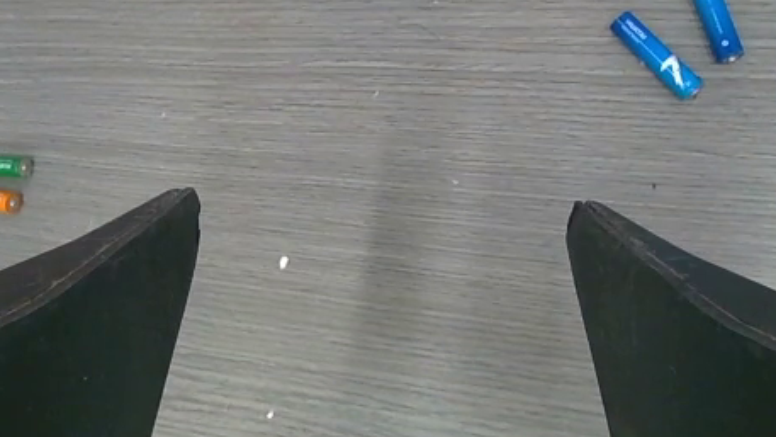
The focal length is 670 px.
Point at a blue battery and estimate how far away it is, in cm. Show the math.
Location: (674, 73)
Endpoints: (617, 19), (696, 94)
Size in the image = √((696 − 617)² + (94 − 19)²) = 109 px
Physical size ≈ 4.2 cm
Depth = focal length × physical size ÷ size in the image = 670 × 4.2 ÷ 109 = 25.8 cm
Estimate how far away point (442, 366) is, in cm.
26.0
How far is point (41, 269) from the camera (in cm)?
9.7
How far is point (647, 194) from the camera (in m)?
0.257
